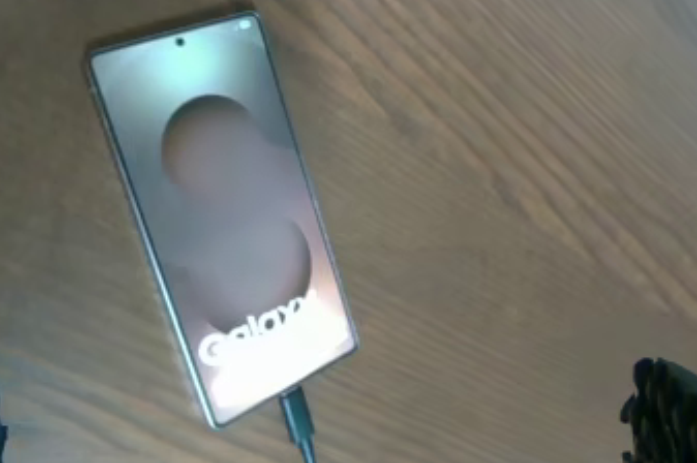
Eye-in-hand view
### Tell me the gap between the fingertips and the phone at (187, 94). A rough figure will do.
about 20 cm

